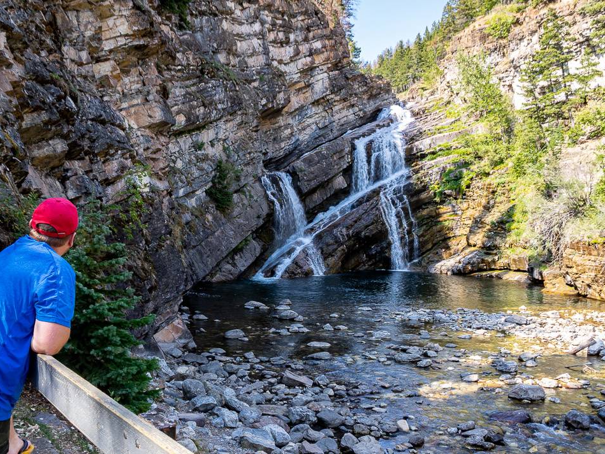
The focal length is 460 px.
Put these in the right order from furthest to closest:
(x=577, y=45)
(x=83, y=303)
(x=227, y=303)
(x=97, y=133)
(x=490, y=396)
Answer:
(x=577, y=45) > (x=227, y=303) > (x=97, y=133) > (x=490, y=396) > (x=83, y=303)

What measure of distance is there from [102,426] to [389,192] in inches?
1324

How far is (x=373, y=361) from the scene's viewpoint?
41.6ft

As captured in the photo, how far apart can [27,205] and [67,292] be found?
6.90m

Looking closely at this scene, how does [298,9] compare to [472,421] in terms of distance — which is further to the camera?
[298,9]

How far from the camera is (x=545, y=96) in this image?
3914 cm

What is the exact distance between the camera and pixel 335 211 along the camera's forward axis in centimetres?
3462

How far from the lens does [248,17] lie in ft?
115

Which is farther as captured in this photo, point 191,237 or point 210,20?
point 210,20

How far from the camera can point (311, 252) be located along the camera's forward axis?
30.8 m

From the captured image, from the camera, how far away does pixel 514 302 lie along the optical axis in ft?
67.9

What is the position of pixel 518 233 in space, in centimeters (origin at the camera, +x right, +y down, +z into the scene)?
(1354, 38, 2969)

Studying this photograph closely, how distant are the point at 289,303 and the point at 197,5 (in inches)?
839

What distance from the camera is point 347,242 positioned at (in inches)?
1251

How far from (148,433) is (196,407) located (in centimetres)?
709

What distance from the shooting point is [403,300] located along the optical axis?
21495 millimetres

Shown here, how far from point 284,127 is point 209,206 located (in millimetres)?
13226

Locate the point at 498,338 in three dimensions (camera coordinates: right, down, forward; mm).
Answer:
(6165, 3525, 14850)

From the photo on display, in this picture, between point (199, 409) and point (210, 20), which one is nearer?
point (199, 409)

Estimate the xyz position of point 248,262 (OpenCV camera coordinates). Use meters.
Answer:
(-3.50, 2.27, 29.35)

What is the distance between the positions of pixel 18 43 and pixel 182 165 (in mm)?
13706

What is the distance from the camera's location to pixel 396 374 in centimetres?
1170

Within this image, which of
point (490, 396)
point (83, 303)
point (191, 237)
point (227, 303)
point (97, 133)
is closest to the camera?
point (83, 303)
